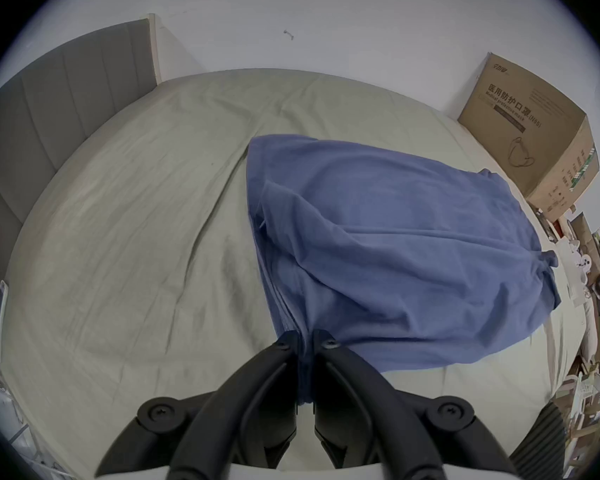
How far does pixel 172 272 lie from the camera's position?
14.8 centimetres

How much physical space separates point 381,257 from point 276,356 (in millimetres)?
126

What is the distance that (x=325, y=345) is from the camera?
0.08 metres

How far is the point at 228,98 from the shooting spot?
374mm

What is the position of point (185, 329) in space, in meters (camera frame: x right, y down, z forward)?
(-0.088, 0.067, 0.126)

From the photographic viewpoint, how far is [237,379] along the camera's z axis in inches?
2.34

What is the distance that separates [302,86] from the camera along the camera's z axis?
1.558 ft

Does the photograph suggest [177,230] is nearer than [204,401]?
No

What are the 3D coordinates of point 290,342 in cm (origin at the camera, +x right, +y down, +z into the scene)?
(-0.5, 4.9, 8.7)

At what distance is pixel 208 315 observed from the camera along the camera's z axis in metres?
0.13

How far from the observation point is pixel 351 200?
213mm

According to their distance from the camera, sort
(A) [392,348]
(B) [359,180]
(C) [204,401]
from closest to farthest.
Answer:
1. (C) [204,401]
2. (A) [392,348]
3. (B) [359,180]

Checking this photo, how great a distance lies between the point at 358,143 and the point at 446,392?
1.156 feet

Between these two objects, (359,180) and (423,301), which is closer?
(423,301)

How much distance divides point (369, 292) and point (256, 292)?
0.09 metres

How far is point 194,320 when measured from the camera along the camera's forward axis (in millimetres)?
131

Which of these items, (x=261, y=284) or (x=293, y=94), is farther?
(x=293, y=94)

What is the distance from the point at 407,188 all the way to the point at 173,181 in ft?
0.99

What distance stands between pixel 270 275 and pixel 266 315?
0.03 metres

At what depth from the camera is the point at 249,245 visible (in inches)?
6.72

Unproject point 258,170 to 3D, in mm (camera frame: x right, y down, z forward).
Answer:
(-48, -82, 223)

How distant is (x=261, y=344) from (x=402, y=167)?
0.30 meters

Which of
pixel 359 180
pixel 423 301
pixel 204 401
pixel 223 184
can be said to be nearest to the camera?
pixel 204 401
